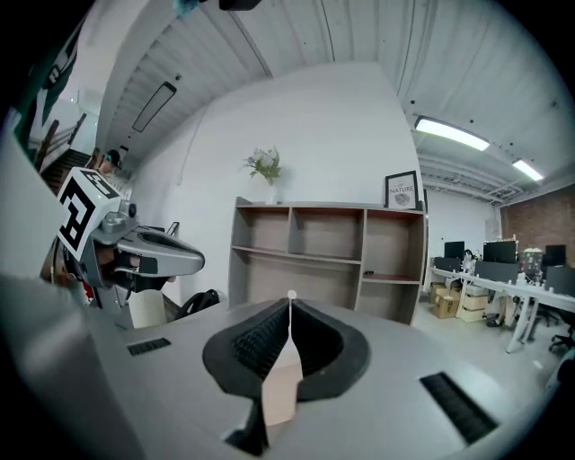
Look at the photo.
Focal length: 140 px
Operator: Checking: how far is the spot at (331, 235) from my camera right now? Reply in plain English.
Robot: It's about 67.9 cm away.
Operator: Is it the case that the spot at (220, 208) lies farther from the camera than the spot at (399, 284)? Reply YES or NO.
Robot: YES
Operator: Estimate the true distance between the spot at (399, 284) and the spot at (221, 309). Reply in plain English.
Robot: Estimated: 91.7 cm.
